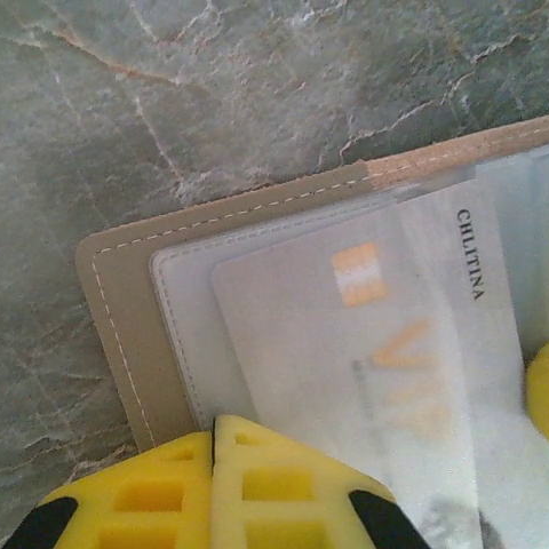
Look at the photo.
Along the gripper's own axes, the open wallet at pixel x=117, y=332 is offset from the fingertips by 2.0 cm to the left, 2.2 cm up and 0.8 cm forward.
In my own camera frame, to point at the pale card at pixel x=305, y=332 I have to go up.
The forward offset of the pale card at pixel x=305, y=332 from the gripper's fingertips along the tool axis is 0.8 cm.
